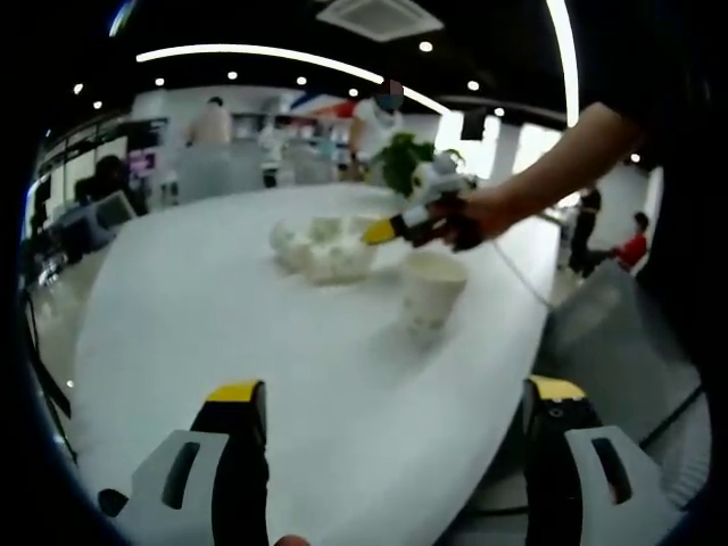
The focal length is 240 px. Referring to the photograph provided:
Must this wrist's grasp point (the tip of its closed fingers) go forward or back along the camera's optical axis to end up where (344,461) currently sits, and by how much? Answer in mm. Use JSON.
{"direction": "forward", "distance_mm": 22}

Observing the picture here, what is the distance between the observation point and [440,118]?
483.7cm

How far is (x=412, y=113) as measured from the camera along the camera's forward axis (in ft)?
16.841

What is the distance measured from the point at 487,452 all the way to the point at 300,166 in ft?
9.371

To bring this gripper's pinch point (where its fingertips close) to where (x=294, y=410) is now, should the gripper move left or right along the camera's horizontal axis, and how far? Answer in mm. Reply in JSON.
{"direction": "left", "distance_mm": 79}

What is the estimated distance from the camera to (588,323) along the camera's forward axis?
0.905 feet

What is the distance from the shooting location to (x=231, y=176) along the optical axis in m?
0.869

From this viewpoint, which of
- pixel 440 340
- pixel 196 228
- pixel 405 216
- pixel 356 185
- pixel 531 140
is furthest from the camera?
pixel 531 140

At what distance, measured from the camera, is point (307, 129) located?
431.4 centimetres

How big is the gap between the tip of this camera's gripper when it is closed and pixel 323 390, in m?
0.111

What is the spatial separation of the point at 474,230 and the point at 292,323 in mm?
289

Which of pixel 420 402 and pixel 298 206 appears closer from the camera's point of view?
pixel 420 402

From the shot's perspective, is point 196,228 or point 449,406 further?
point 196,228

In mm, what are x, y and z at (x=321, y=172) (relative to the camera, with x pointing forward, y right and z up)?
(2559, -781, 1252)

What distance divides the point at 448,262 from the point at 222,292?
0.316 m

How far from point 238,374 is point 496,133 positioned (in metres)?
5.910

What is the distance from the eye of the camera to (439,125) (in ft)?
16.136

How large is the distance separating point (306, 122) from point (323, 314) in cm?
550.6

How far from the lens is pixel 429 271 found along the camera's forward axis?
23.6 centimetres

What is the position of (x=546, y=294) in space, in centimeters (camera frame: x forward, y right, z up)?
(45.1, 34.8, -3.2)

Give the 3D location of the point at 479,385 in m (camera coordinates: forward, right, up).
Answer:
(0.231, 0.098, -0.113)

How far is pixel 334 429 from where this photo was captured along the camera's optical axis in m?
0.170

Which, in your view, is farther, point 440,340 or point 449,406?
point 440,340

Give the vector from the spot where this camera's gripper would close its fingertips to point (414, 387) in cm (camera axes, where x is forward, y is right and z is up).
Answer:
(9.8, 2.9, -5.6)

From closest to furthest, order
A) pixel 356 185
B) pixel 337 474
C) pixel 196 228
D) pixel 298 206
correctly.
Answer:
1. pixel 337 474
2. pixel 196 228
3. pixel 298 206
4. pixel 356 185

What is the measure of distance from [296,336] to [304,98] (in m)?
5.730

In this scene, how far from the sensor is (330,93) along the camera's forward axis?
4244 millimetres
